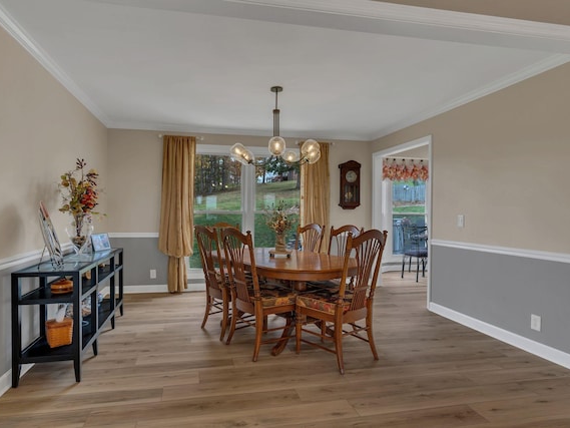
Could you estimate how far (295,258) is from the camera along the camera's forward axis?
3328 millimetres

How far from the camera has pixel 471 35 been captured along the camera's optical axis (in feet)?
6.11

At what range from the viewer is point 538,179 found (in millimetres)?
3042

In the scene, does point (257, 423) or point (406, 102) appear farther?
point (406, 102)

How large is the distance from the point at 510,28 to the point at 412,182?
548 centimetres

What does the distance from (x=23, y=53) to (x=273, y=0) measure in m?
2.01

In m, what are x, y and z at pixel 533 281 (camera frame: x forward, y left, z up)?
(3.09, -2.13, -0.57)

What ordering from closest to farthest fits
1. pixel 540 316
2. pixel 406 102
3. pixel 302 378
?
1. pixel 302 378
2. pixel 540 316
3. pixel 406 102

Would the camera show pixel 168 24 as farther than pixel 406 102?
No

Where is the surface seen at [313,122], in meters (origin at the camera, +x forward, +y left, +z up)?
(4.82, -0.38, 1.24)

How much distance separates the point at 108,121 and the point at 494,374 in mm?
5046

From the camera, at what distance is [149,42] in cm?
253

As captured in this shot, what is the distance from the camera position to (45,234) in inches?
93.4

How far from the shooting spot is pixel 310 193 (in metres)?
5.40

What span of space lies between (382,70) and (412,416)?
2.62m

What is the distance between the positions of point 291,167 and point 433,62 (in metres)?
2.97

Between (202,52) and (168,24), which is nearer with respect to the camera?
(168,24)

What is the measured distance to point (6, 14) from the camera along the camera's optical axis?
2.14 m

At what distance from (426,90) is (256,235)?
3080 millimetres

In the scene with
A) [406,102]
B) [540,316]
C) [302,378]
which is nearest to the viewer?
[302,378]

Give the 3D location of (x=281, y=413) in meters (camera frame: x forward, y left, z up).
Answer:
(2.10, 0.02, -1.18)

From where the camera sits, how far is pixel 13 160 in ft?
7.58

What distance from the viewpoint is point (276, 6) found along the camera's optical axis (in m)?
1.60
